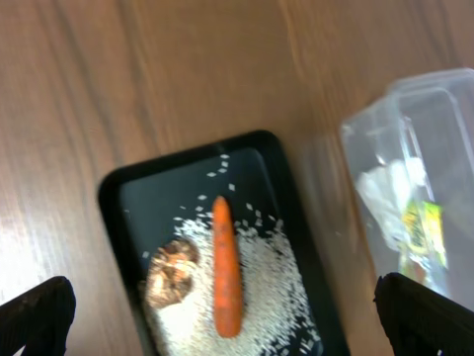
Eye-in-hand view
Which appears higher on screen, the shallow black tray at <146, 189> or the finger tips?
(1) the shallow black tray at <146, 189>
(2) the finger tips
1
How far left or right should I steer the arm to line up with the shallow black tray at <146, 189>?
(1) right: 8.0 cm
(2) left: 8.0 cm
2
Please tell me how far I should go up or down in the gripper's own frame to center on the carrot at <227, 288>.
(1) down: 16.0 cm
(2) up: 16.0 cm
1
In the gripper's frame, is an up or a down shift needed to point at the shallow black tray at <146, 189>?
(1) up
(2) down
2
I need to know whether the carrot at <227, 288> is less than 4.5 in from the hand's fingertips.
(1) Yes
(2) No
2
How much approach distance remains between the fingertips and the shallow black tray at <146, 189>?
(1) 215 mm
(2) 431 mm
1
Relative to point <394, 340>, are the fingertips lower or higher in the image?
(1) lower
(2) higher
2
